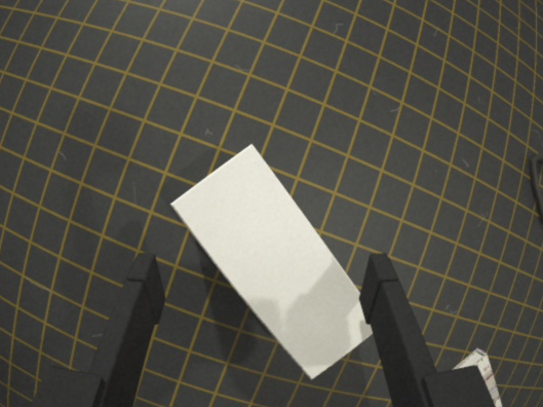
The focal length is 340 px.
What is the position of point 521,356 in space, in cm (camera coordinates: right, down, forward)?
(20.7, 12.7, 20.9)

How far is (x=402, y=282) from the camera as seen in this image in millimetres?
194

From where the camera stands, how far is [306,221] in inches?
5.36

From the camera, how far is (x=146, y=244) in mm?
177

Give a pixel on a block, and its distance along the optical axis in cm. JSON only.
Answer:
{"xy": [275, 261], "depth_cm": 13.5}

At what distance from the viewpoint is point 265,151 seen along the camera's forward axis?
184 millimetres

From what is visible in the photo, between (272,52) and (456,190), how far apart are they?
14.3 cm

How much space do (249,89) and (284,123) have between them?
1.08 inches

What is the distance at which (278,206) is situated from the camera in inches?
5.31

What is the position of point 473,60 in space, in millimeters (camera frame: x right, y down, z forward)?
(146, -102, 200)

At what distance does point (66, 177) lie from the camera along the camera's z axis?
17.2 cm

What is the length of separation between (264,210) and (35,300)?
0.517ft

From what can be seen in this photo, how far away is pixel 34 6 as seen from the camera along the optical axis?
166 millimetres

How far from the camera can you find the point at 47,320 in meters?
0.170

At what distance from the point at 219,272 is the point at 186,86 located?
105mm
